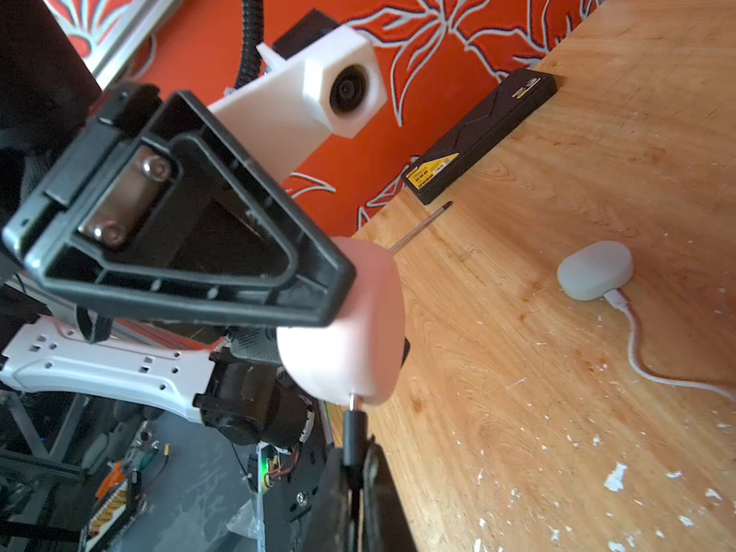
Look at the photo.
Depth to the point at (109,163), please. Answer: That's 9.7 cm.
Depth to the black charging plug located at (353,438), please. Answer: That's 8.8 cm.
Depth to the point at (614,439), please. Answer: That's 26.4 cm.
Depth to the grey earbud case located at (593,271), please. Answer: That's 31.7 cm.
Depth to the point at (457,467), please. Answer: That's 31.8 cm.
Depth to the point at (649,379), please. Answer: That's 26.4 cm.
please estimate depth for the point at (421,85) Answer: The point at (421,85) sits about 59.5 cm away.
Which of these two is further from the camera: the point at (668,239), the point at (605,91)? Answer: That would be the point at (605,91).
